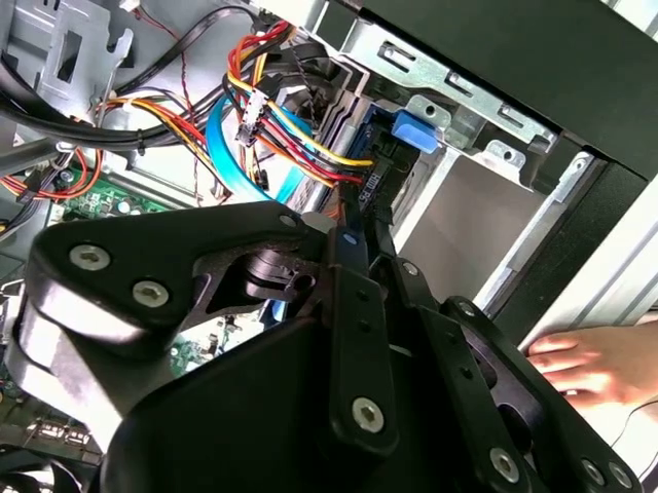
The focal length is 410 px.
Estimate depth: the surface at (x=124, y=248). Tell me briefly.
About 0.076 meters.
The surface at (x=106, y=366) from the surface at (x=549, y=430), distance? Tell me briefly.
Just about 0.089 meters.
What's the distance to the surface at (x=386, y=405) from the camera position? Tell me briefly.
It's roughly 0.069 meters from the lens.
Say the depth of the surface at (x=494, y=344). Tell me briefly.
0.109 meters from the camera.
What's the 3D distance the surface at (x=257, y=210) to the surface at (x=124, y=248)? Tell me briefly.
Straight line: 0.039 meters.
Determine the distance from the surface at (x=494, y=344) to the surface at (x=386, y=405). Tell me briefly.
Approximately 0.053 meters.
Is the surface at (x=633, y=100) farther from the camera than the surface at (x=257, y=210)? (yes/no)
yes
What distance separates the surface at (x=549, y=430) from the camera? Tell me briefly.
That's 0.086 meters.
